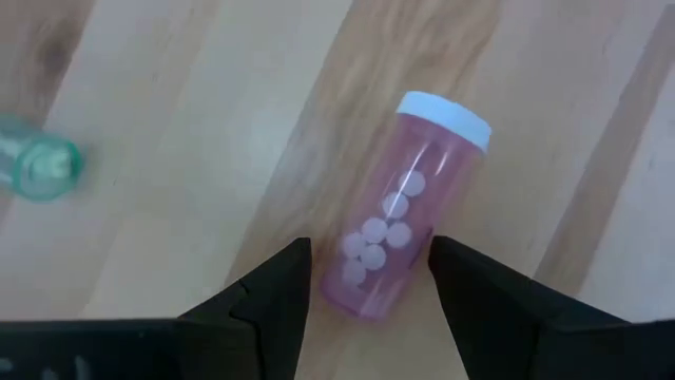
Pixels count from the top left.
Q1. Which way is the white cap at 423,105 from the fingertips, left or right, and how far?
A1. Right: 0.4 inches

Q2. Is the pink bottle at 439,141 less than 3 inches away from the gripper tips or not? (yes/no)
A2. Yes

